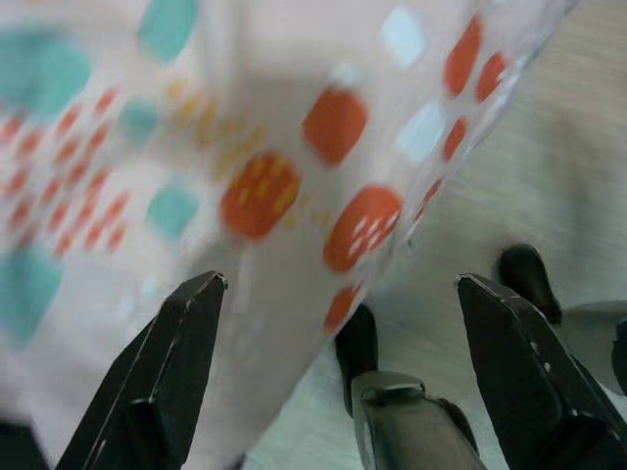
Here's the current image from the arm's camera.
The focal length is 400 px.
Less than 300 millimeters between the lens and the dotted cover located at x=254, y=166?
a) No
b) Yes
b
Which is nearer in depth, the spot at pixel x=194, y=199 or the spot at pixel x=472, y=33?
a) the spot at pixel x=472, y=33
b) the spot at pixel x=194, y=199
b
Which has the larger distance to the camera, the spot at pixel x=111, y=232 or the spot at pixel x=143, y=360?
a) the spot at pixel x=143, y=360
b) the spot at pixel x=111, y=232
b
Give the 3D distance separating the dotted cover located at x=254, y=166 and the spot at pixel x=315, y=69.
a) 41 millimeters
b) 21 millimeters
a
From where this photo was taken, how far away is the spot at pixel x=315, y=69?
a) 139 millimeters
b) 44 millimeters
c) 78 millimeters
a
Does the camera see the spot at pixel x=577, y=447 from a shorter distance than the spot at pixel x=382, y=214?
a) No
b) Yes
b
